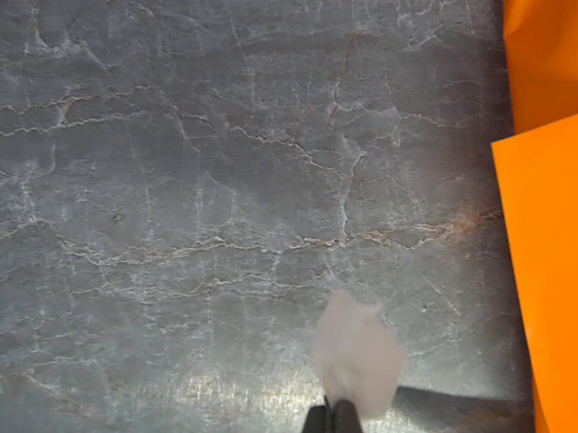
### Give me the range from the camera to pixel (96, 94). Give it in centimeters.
17.9cm.

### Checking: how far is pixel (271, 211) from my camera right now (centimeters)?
18.1cm.

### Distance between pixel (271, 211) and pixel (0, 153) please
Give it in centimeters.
12.6cm.

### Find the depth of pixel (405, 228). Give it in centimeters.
18.0cm.

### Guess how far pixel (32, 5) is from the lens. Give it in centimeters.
17.6cm.

